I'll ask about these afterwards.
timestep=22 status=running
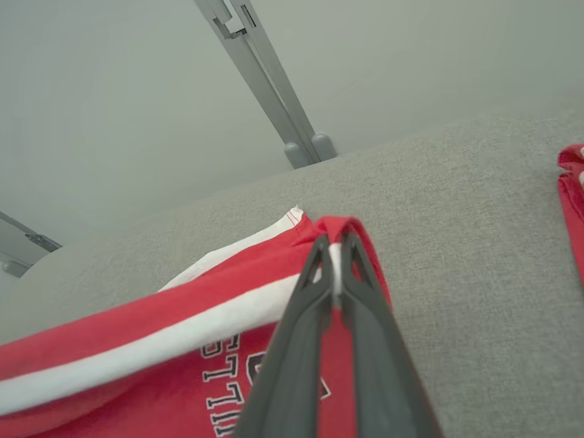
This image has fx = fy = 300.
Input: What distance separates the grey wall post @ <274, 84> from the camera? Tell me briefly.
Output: 57.7 cm from the camera.
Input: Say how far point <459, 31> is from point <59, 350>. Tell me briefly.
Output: About 61.1 cm.
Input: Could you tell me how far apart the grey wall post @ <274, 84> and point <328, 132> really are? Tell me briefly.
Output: It's about 14.7 cm.
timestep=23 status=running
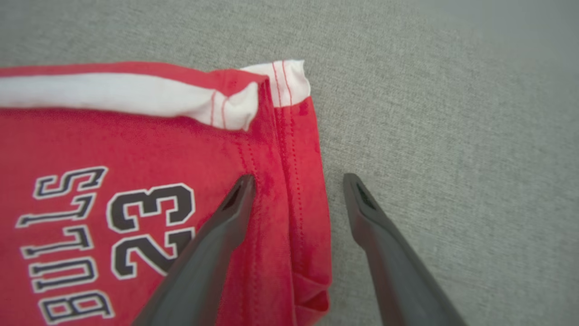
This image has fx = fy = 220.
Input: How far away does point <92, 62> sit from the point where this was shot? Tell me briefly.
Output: Somewhere near 10.4 cm.
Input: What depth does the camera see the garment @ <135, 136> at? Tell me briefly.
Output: The garment @ <135, 136> sits about 9.8 cm away.
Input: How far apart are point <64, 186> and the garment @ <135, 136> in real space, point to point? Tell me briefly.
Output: About 3.4 cm, straight-line.
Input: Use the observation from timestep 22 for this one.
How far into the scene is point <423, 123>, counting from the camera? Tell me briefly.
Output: About 58.4 cm.
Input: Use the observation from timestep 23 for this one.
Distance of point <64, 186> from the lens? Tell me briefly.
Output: It's roughly 8.8 cm from the lens.
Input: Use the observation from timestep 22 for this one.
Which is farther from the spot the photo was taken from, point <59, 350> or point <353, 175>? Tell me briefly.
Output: point <353, 175>
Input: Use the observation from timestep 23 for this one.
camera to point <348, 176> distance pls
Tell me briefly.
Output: Looks like 10.2 cm.
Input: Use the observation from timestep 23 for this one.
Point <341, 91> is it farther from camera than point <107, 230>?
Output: Yes
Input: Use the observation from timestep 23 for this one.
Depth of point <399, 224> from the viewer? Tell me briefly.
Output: Somewhere near 10.5 cm.
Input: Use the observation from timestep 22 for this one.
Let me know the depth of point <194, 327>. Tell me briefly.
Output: The depth is 11.6 cm.
